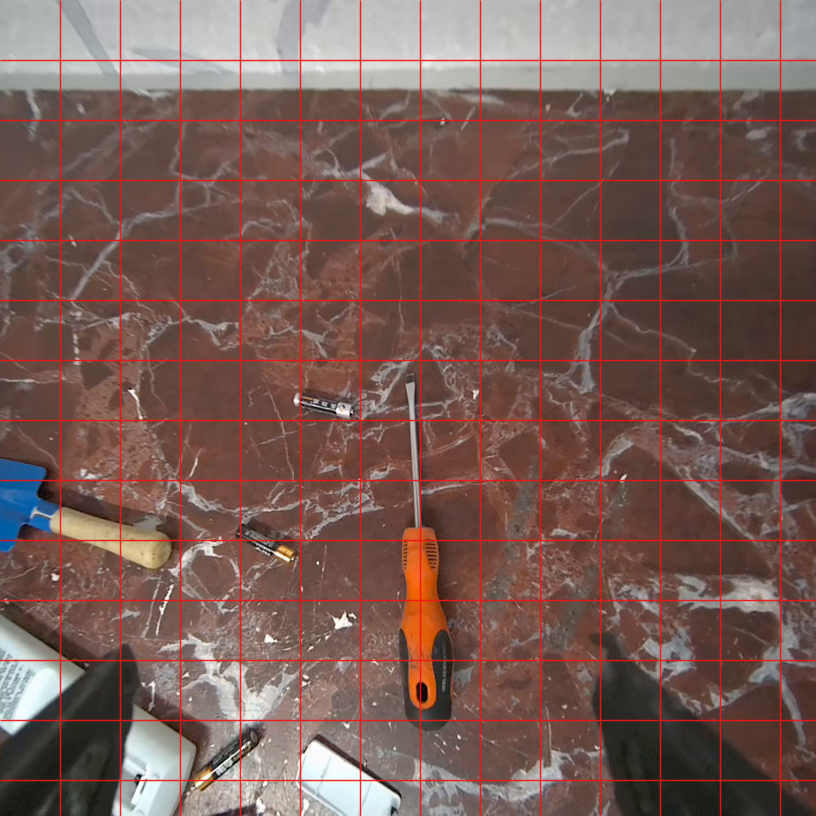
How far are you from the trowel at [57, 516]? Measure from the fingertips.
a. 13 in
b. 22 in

a

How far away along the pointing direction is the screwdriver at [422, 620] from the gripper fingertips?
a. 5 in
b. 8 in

a

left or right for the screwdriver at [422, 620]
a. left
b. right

b

